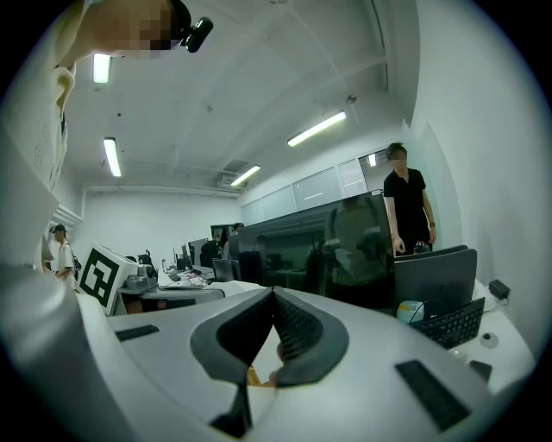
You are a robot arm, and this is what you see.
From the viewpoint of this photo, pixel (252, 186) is 14.9 ft away.
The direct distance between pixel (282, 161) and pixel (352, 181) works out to 6.8 ft.
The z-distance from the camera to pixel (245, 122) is 8.0 ft.
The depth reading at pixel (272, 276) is 1.6 ft.
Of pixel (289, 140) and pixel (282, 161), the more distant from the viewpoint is pixel (282, 161).
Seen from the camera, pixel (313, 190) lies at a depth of 10.3 ft.
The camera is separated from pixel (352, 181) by 8.4 ft.
